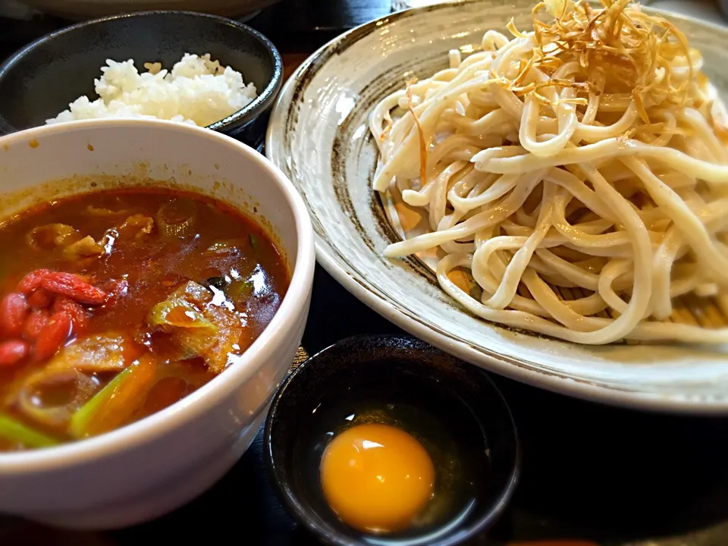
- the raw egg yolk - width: 3.6 cm
